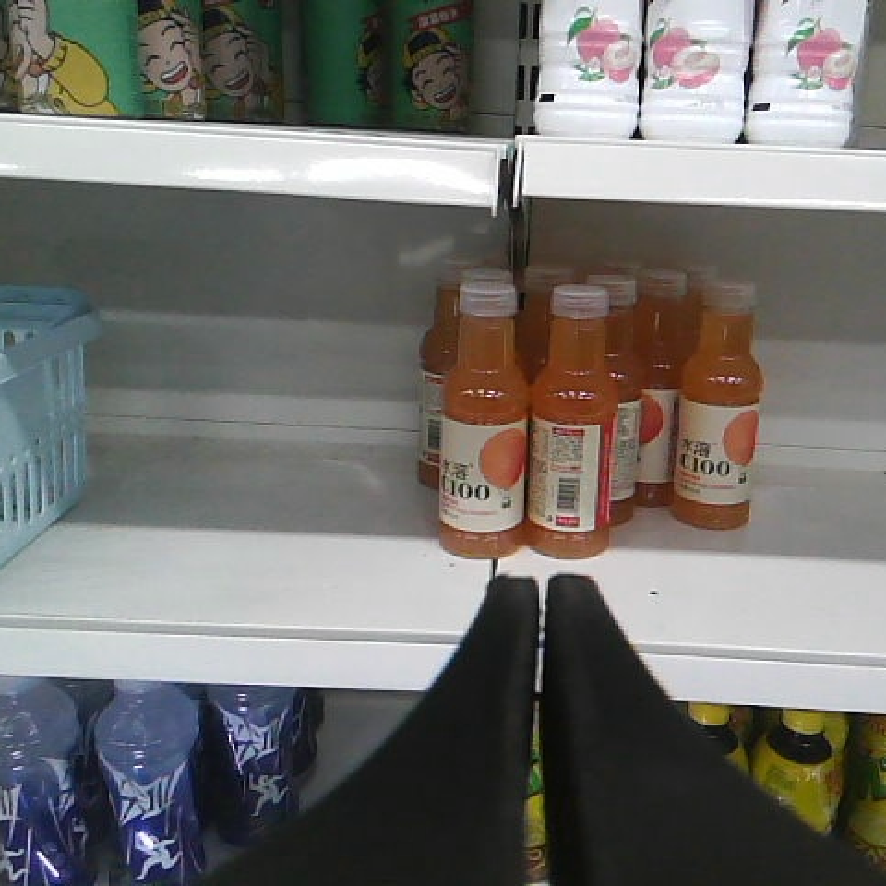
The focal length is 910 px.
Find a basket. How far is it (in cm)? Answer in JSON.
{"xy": [21, 359], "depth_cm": 58.7}
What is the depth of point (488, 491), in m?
0.652
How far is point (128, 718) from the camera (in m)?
0.671
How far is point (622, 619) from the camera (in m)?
0.598
